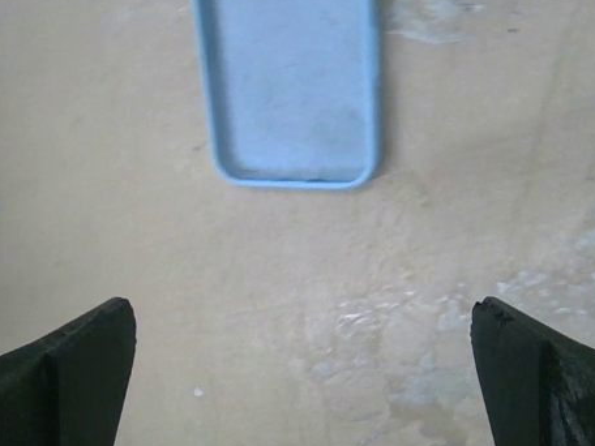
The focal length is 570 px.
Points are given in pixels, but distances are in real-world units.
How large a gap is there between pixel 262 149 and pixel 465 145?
8.7cm

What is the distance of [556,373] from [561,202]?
5.24 inches

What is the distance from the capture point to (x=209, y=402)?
31.6 centimetres

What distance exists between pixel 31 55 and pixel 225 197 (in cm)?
12.5

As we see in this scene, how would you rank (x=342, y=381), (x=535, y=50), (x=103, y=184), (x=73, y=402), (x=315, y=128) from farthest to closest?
(x=103, y=184) > (x=342, y=381) > (x=315, y=128) > (x=535, y=50) > (x=73, y=402)

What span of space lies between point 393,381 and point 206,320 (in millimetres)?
102

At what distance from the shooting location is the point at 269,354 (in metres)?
0.29

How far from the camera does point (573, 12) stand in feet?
0.64

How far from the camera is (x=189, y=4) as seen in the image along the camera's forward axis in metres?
0.25

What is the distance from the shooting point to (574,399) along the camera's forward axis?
9.0cm

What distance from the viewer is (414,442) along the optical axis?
27.1 centimetres

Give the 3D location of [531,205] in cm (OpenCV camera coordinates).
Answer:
(9.1, -0.7, 21.8)

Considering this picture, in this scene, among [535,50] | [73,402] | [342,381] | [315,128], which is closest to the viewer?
[73,402]

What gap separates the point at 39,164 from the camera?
0.31m

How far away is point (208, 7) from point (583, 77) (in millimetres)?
151

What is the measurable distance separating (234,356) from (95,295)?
9.1cm

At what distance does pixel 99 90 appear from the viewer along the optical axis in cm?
28.2

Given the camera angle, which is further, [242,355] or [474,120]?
[242,355]

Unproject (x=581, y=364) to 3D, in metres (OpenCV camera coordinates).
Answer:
(0.049, 0.024, 0.095)

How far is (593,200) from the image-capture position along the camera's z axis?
20.9cm

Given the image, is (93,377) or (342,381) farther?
(342,381)

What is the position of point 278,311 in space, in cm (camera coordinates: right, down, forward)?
(-0.9, 4.4, 27.9)
